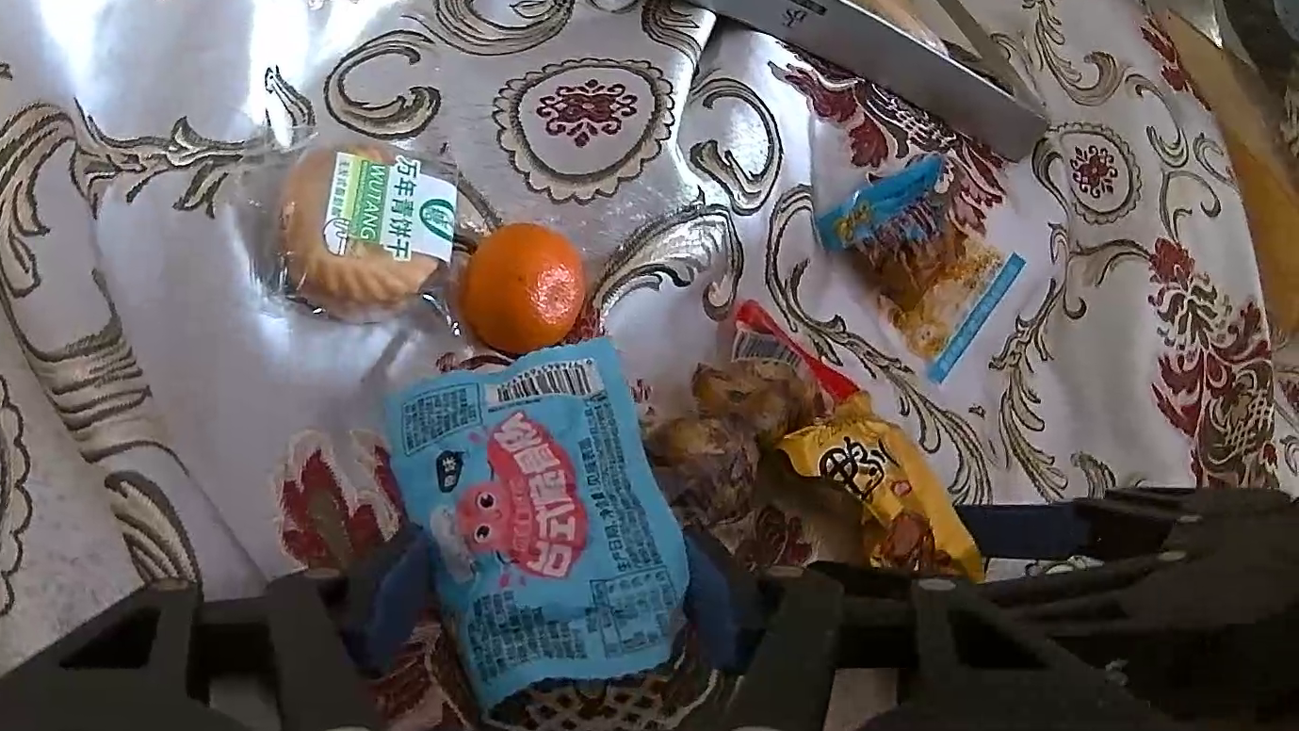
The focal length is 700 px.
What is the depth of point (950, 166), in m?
0.291
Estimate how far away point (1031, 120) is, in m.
0.312
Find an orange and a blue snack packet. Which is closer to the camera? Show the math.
Orange: pixel (524, 278), depth ≈ 19.6 cm
Blue snack packet: pixel (560, 563), depth ≈ 13.5 cm
Compare the depths: 13.5 < 19.6
Closer: blue snack packet
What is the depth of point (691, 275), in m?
0.237
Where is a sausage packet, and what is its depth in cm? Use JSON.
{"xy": [936, 278], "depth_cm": 28.0}
